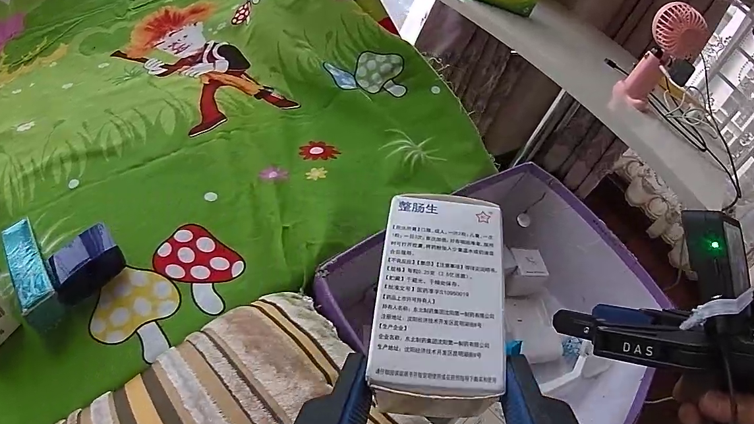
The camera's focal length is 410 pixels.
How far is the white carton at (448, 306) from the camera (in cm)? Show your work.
True size ≈ 3.7 cm
Edges: (375, 304), (502, 308)
Size in the image = √((502 − 375)² + (308 − 304)²) = 127 px
Depth = focal length × true size / size in the image = 410 × 3.7 / 127 = 11.9 cm
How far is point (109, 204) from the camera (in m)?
0.226
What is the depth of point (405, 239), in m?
0.125
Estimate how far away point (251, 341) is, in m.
0.174
